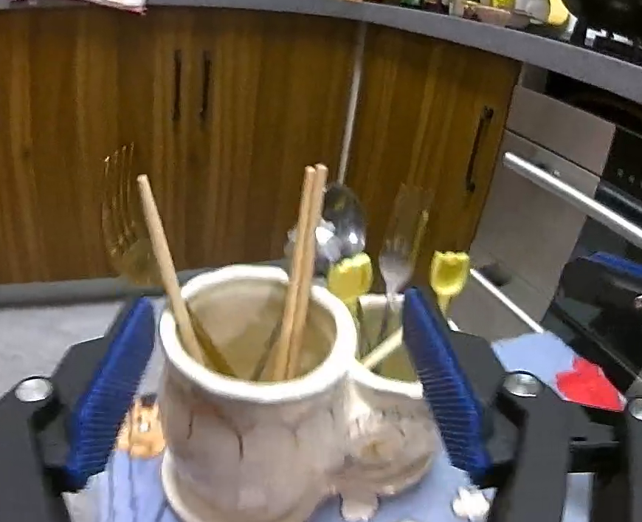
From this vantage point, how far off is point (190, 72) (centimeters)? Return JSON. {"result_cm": 86.7}
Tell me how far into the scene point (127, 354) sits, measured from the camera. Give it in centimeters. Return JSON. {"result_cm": 9.8}
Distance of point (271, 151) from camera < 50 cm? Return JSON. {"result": false}
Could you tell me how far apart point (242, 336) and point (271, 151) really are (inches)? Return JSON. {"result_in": 34.9}
